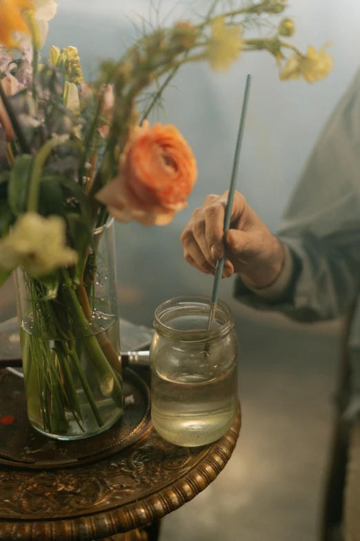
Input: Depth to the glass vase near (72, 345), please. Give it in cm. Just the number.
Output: 65.6
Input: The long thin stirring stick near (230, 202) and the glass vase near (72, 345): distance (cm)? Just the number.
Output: 17.7
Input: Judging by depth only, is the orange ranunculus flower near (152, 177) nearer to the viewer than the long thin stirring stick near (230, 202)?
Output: yes
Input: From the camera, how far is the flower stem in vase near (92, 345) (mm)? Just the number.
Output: 665
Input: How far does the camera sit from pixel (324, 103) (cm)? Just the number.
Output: 91.6
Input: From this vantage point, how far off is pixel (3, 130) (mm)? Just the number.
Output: 587
